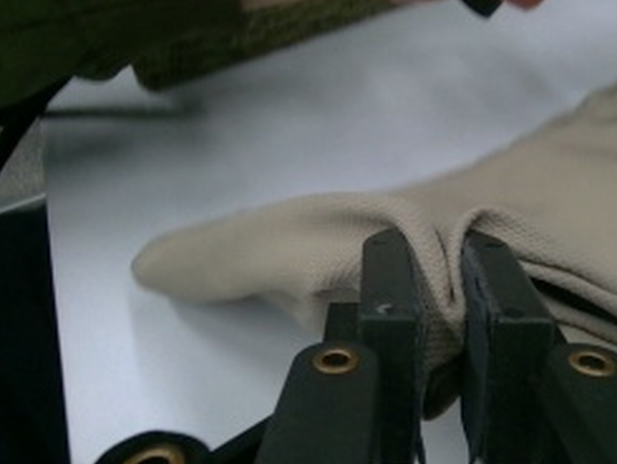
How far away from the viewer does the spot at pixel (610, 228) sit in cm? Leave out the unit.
21.4
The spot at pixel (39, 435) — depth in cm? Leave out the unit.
30.3
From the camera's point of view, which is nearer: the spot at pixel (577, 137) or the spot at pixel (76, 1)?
spot at pixel (76, 1)
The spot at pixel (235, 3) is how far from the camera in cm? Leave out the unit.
22.3
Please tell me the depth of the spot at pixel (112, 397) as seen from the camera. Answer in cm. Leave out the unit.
21.5
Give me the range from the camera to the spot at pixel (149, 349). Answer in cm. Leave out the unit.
22.6
